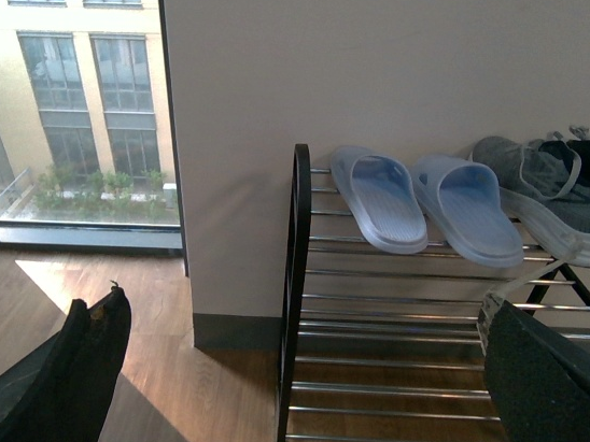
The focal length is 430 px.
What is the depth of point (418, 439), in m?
0.80
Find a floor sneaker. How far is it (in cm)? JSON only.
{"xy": [556, 194], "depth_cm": 50.2}
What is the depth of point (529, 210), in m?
0.53
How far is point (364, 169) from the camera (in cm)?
56.6
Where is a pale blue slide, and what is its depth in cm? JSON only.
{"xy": [374, 183], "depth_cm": 56.1}
